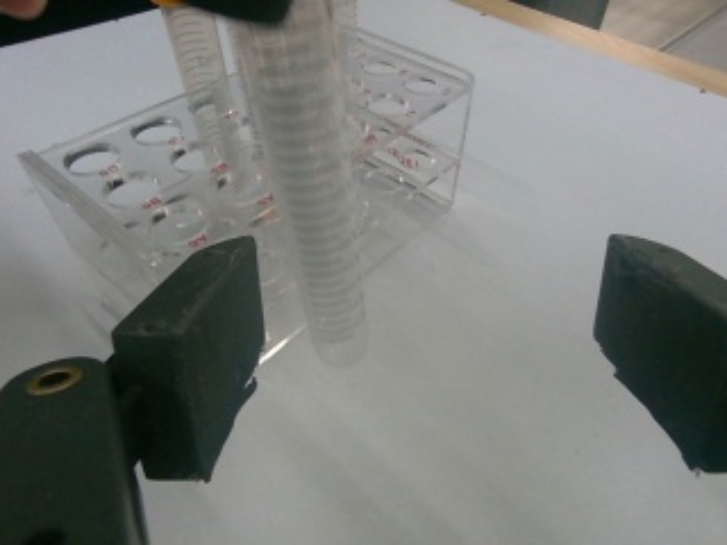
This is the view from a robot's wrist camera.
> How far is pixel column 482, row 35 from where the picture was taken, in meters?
0.413 meters.
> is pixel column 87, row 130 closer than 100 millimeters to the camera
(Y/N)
N.
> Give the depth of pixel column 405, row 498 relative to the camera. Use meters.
0.161 meters.
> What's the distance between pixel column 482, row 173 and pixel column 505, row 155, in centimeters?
2.6 centimeters.
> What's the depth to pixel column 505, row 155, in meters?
0.294 meters.
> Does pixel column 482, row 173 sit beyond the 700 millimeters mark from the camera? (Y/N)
N.
